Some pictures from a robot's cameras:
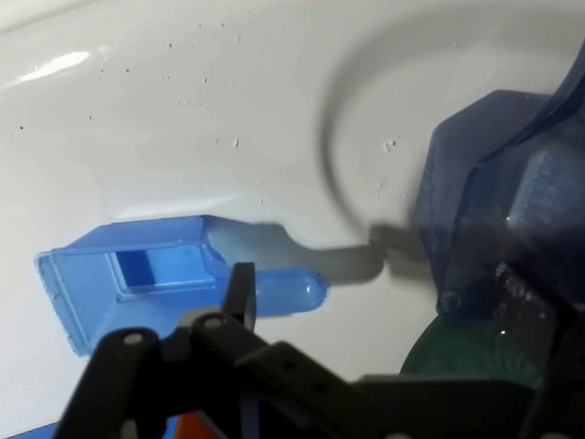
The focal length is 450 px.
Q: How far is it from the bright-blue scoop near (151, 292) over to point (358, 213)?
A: 12.8 cm
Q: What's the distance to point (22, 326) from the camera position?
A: 27.9 cm
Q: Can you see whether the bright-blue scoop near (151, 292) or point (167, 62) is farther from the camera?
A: The bright-blue scoop near (151, 292)
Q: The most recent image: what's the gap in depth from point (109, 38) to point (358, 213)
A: 3.7 cm
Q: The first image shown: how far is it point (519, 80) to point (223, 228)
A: 16.4 cm
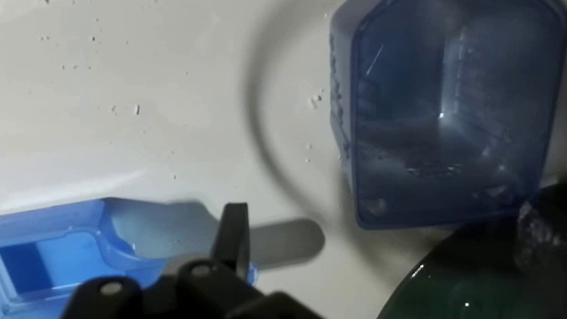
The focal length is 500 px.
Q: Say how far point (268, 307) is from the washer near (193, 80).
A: 13.7 cm
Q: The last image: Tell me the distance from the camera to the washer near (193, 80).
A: 21.3 cm
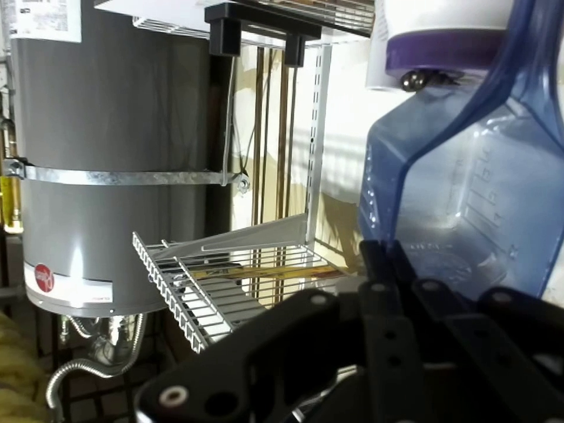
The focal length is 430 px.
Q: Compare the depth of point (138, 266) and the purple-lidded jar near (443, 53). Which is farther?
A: Point (138, 266)
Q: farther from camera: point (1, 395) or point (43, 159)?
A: Point (1, 395)
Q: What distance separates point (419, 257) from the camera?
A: 17.6 cm
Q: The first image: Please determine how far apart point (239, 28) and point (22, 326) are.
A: 22.4 cm
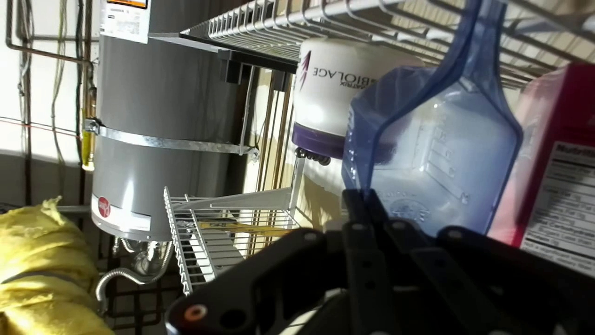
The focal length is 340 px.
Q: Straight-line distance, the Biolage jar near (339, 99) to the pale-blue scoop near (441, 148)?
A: 9.9 cm
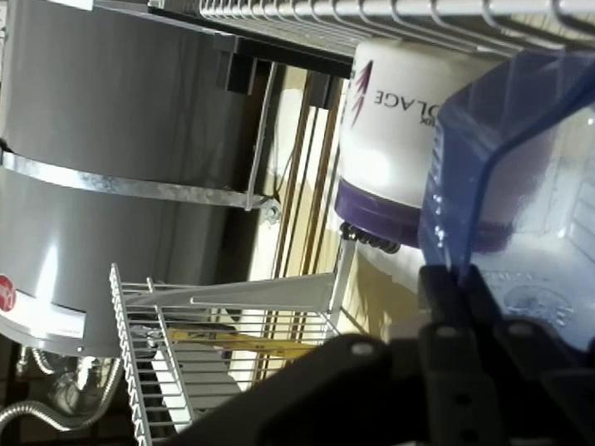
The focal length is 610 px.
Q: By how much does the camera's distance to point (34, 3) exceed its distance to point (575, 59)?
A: 97.4 cm
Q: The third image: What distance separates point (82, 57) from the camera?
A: 98.4 cm
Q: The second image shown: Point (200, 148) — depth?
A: 22.4 cm
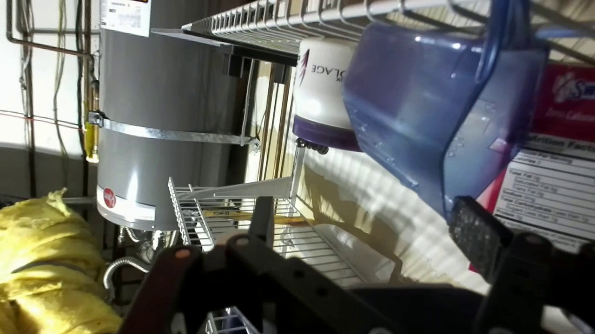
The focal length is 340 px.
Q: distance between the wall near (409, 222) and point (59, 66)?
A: 205.7 cm
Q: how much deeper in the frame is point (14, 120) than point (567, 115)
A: 167.9 cm
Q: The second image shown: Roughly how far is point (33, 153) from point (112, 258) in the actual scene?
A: 6.6 cm
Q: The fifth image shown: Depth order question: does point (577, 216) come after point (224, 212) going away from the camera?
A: No
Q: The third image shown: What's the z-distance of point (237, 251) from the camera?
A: 84.6 cm
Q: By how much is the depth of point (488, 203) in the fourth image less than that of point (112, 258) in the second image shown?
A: 3.1 cm
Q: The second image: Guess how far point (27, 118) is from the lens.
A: 21.3 cm
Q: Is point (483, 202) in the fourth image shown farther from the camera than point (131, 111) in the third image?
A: No
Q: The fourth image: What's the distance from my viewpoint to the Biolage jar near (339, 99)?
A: 24.9 cm
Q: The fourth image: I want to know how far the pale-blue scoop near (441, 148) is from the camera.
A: 17.0 cm
